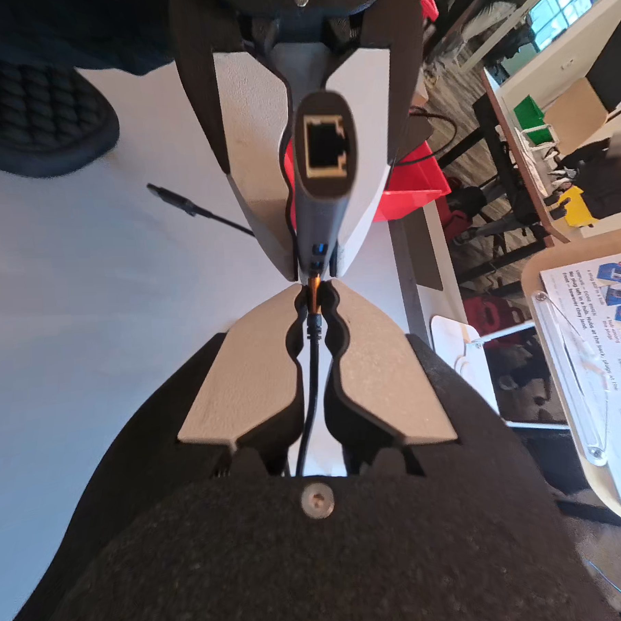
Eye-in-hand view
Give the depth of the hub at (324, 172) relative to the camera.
Roughly 6.5 centimeters.
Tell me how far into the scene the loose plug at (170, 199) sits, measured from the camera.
Maybe 29.1 centimeters.
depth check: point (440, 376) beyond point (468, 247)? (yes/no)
no
